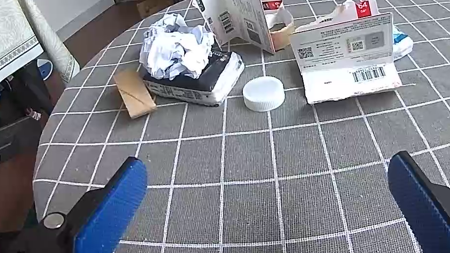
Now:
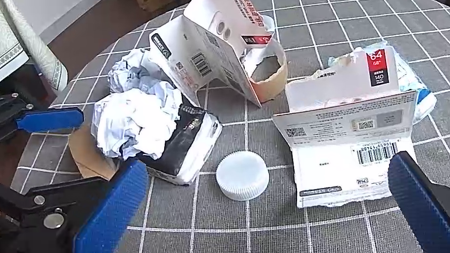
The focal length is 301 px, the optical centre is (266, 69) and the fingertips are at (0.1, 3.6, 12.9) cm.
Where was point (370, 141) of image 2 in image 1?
[362, 65]
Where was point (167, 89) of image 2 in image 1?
[203, 31]
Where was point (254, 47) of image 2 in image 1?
[267, 13]
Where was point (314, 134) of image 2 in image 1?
[319, 55]
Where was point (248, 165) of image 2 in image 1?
[268, 83]
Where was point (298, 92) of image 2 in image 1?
[305, 28]
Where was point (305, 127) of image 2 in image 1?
[312, 47]
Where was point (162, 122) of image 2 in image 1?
[201, 52]
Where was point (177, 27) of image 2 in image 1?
out of view
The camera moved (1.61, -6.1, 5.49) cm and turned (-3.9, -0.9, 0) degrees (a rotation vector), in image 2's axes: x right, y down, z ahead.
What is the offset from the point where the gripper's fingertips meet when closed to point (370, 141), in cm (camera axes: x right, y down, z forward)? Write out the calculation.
In image 1: (362, 65)
Lens distortion: small
Corrected for the turn = (362, 65) rotated by (3.9, 0.9, 0) degrees = (368, 44)
Disparity in y = 44 - 141 = -97 px
Pixels from centre = 44 - 69 = -25 px
Depth = (focal length * move down - pixels from centre * move ahead) / disparity = (301 * (-6.1) - (-25) * 5.49) / (-97) = (-1836.1 - (-137.25)) / (-97) = -1698.85 / (-97) = 17.5 cm
Right of the camera ≈ 6.5 cm
Down from the camera ≈ 4.5 cm
From the fingertips = (right, down, depth) - fingertips = (6.5, 4.5, 17.5) - (0.1, 3.6, 12.9) = (6.4, 0.9, 4.6) cm
Would the fingertips close on that exact spot? no
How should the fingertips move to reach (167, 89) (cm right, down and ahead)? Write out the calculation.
In image 1: (203, 31)
Lens distortion: small
Corrected for the turn = (203, 31) rotated by (3.9, 0.9, 0) degrees = (207, 10)
Disparity in y = 10 - 89 = -79 px
Pixels from centre = 10 - 69 = -59 px
Depth = (focal length * move down - pixels from centre * move ahead) / disparity = (301 * (-6.1) - (-59) * 5.49) / (-79) = (-1836.1 - (-323.91)) / (-79) = -1512.19 / (-79) = 19.1 cm
Right of the camera ≈ -6.5 cm
Down from the camera ≈ 1.3 cm
From the fingertips = (right, down, depth) - fingertips = (-6.5, 1.3, 19.1) - (0.1, 3.6, 12.9) = (-6.6, -2.3, 6.2) cm
Would the fingertips close on that exact spot? no
